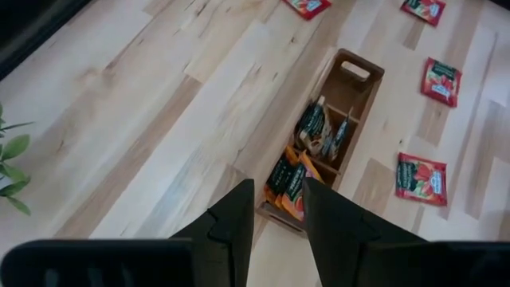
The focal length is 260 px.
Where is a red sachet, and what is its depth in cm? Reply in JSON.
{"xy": [420, 172], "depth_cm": 37.1}
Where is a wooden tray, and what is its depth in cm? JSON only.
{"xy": [349, 80], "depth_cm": 38.4}
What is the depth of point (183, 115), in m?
0.36
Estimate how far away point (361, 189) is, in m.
0.36
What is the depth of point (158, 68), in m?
0.38
